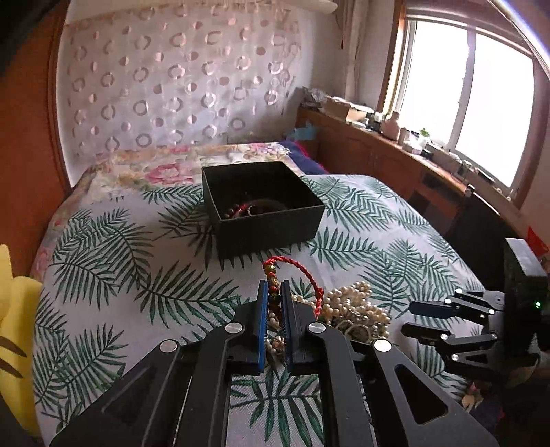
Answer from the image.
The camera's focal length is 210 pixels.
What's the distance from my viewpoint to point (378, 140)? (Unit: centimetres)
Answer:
129 centimetres
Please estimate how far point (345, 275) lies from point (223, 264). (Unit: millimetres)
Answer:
144 millimetres
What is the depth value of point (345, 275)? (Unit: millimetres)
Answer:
242 millimetres
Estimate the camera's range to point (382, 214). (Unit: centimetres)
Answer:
36 centimetres
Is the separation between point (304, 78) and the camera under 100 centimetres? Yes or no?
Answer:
no
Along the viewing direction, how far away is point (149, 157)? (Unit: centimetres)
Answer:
107 centimetres
